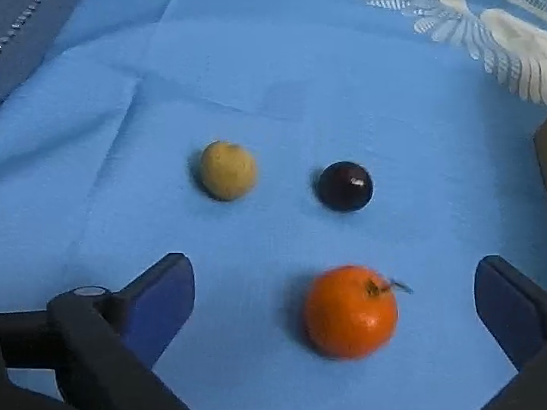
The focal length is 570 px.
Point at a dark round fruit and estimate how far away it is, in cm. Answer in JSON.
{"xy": [345, 185], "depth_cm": 27.6}
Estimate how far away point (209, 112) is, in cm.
29.1
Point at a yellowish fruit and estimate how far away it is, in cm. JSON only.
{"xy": [226, 170], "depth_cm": 24.8}
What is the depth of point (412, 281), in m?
0.27
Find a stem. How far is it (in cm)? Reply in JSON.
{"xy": [381, 289], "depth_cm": 21.7}
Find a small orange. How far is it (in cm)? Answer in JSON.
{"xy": [351, 312], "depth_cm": 20.7}
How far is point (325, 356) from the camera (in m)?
0.22
